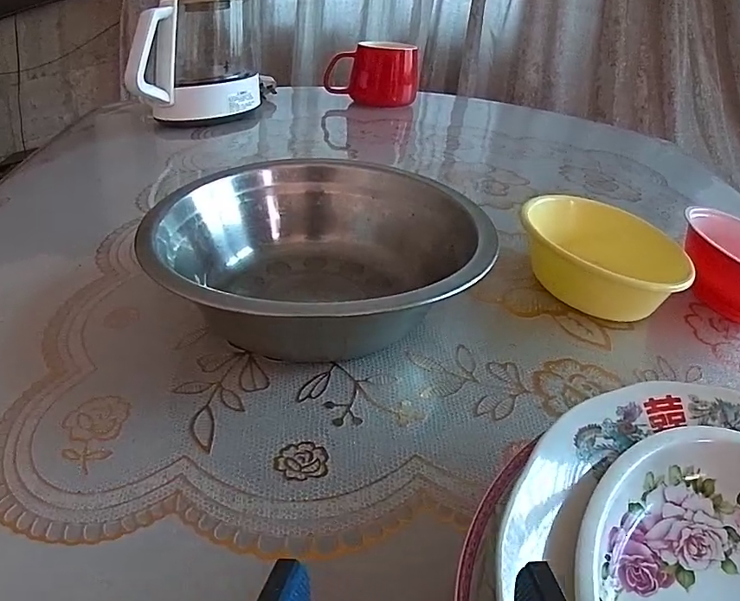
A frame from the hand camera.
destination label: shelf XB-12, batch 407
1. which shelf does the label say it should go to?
it should go to shelf XB-12.
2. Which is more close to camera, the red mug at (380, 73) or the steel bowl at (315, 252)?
That's the steel bowl.
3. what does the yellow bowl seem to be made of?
plastic
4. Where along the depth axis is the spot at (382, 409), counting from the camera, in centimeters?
About 22.4 cm.
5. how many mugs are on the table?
just one
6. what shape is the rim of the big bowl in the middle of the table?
round
